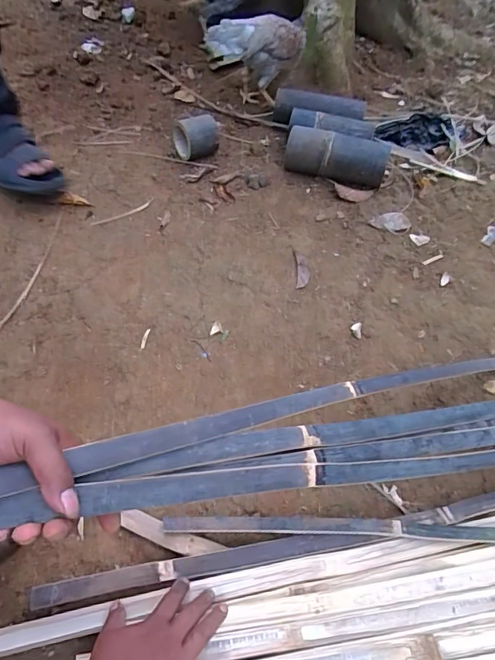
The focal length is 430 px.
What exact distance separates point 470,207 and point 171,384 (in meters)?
0.855

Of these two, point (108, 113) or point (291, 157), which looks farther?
point (108, 113)

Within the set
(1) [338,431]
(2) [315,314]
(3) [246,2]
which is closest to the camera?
(1) [338,431]

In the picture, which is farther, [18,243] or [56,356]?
[18,243]

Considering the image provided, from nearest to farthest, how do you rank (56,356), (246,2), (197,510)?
1. (197,510)
2. (56,356)
3. (246,2)

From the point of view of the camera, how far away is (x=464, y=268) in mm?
940

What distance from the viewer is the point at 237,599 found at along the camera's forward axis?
1.754 feet

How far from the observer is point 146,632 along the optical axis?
0.452 m

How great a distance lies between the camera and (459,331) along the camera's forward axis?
83.5 centimetres

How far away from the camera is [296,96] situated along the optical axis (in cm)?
120.2

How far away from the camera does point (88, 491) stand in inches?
12.71

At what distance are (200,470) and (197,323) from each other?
1.530 ft

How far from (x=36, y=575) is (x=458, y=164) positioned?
1316 mm

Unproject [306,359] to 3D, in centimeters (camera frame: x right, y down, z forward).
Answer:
(10.8, 5.5, 79.0)

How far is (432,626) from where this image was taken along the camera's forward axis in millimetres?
536

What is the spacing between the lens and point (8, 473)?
301mm

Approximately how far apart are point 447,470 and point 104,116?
4.024ft

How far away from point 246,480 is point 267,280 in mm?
558

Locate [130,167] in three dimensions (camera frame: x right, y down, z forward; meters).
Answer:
(-0.293, -0.407, 1.095)

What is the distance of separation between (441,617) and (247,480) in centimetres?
37.5

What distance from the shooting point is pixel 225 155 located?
3.891ft

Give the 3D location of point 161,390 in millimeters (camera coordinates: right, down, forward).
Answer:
(-148, 104, 737)

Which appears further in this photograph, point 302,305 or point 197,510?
point 302,305
